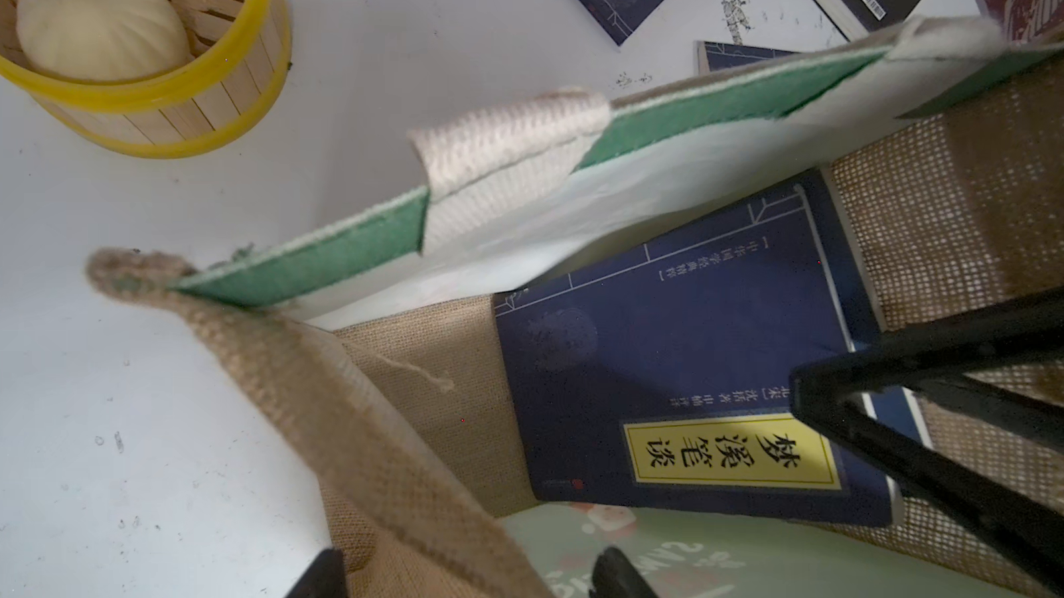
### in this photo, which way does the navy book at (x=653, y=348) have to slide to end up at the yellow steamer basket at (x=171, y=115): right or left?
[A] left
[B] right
[A] left

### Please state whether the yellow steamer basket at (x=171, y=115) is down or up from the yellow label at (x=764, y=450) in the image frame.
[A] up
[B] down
[A] up

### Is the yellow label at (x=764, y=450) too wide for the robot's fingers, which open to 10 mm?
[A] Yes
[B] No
[A] Yes

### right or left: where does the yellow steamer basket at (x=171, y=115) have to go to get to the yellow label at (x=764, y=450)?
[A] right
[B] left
[A] right

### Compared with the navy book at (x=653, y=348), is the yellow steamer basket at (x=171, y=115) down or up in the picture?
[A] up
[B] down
[A] up

